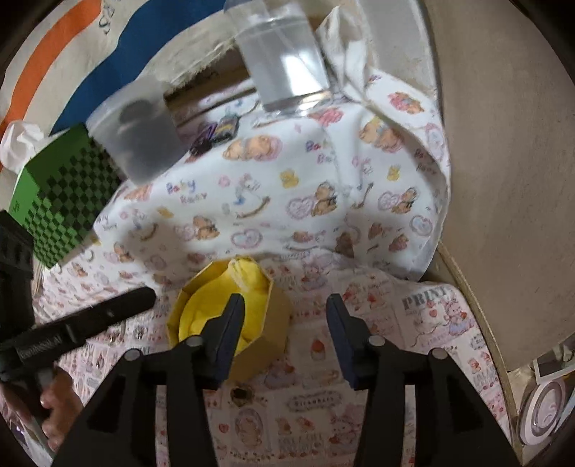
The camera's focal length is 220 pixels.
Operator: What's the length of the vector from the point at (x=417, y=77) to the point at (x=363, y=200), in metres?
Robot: 0.147 metres
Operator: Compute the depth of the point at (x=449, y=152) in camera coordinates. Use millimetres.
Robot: 147 millimetres
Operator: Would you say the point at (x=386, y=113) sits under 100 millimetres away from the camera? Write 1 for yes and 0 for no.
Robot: 0
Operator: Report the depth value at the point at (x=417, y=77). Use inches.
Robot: 5.6 inches
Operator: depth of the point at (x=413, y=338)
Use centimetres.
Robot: 16.1 centimetres
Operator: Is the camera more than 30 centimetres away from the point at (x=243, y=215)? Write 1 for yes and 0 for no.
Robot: 0
